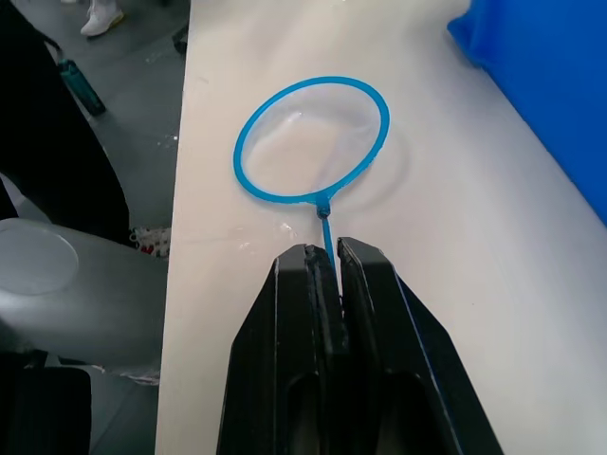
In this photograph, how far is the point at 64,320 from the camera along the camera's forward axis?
0.983 ft

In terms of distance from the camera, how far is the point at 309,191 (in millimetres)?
158

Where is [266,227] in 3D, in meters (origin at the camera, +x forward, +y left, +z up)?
(0.152, 0.015, -0.001)

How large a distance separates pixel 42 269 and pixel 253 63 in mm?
235

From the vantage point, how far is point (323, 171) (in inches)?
6.43

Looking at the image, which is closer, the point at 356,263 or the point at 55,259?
the point at 356,263

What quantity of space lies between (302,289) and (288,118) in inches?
5.35

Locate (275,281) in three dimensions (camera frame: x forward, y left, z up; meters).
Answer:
(0.072, 0.005, -0.011)

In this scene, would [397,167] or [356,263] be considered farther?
[397,167]

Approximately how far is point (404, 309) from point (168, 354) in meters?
0.104

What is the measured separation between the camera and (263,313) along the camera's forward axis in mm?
66

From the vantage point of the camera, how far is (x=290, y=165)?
169mm

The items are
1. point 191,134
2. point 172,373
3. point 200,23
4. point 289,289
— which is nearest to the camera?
point 289,289

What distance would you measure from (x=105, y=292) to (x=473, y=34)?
331 mm

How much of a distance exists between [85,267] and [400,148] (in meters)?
0.288

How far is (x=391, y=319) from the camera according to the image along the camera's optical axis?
0.063m

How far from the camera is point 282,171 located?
168mm

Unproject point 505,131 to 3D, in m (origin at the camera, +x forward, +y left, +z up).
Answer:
(0.167, -0.092, 0.042)

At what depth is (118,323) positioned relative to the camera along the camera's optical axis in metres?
0.328

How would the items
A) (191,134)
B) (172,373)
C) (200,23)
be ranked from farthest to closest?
(200,23) > (191,134) > (172,373)

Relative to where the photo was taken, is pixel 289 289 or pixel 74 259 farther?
pixel 74 259

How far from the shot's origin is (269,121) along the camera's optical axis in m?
0.188
